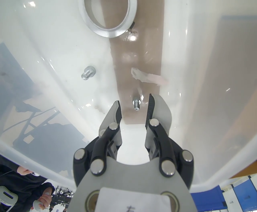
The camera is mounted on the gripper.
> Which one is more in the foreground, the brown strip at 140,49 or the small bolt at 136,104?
brown strip
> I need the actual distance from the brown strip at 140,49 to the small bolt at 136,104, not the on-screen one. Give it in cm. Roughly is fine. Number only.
7
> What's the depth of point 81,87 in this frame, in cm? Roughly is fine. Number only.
14
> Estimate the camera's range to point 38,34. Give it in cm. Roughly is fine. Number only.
10
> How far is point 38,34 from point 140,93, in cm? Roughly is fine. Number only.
14
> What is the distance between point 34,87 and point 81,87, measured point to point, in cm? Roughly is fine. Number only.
8
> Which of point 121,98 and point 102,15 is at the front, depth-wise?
point 102,15
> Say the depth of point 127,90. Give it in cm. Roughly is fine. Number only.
14
